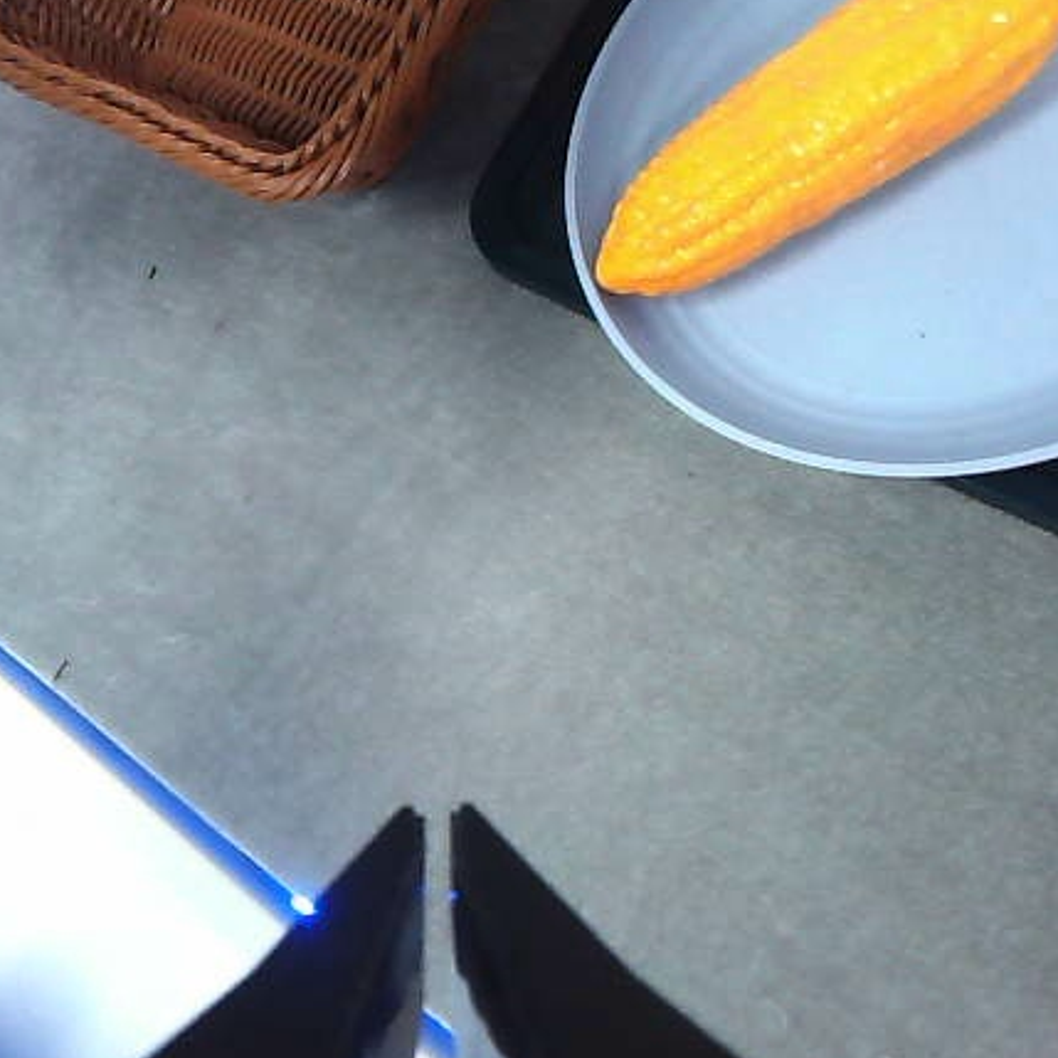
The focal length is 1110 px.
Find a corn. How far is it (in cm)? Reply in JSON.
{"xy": [913, 62], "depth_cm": 28.3}
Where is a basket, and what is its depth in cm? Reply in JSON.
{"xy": [289, 92], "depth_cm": 42.1}
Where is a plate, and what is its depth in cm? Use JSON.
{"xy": [990, 316], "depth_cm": 30.5}
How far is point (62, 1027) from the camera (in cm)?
37.6
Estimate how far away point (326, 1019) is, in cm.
7.7
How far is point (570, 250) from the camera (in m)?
0.364
